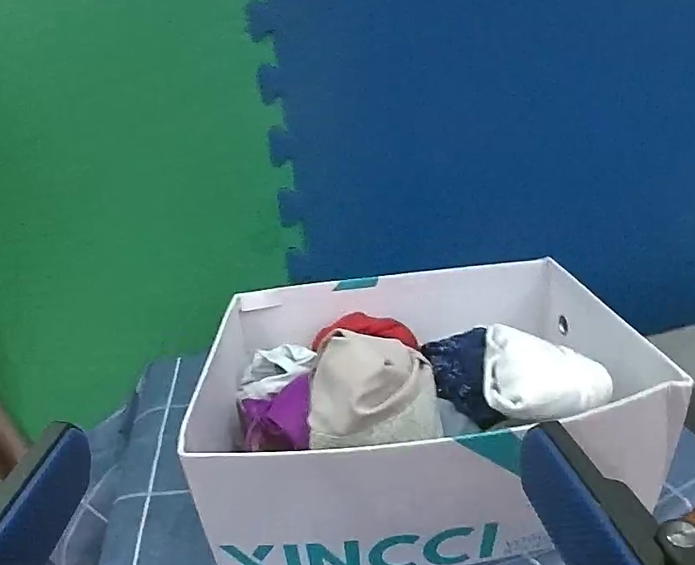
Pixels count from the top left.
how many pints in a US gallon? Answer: There are 8 US pints in a US gallon.
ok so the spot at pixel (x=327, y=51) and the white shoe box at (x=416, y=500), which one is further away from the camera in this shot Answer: The spot at pixel (x=327, y=51)
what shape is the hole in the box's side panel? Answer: It's round, though it looks oval from this angle.
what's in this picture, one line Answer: A robot gripper's view of an open white box full of bundled cloth items, in front of a green and blue backdrop.
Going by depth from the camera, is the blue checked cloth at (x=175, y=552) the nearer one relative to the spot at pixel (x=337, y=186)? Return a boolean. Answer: True
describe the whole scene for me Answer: An open white box with teal lettering sits on a dark blue-grey checked cloth, holding a bunch of bundled fabric items in red, beige, purple, navy and white. Behind it are green and blue panels with an interlocking jigsaw edge. Two blue-padded gripper fingers show at the lower left and lower right.
